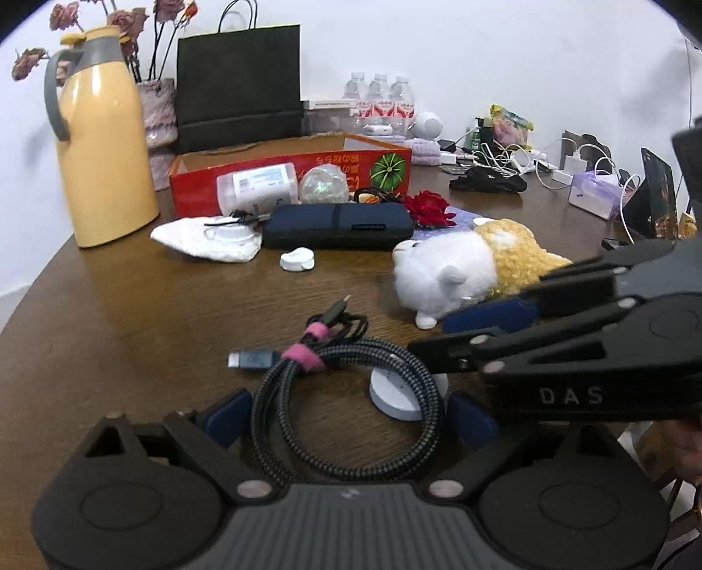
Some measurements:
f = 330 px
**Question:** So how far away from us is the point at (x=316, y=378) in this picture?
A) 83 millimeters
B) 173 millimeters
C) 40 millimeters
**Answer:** B) 173 millimeters

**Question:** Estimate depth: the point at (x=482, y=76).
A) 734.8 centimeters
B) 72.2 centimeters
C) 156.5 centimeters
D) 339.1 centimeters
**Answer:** B) 72.2 centimeters

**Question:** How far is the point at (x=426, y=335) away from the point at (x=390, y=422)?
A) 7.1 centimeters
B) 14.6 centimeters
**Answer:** A) 7.1 centimeters

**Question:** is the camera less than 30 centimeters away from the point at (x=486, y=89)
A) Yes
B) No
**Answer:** B) No

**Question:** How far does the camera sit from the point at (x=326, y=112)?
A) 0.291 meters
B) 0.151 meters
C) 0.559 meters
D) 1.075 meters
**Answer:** C) 0.559 meters

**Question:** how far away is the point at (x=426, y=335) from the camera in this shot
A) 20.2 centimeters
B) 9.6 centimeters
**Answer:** A) 20.2 centimeters

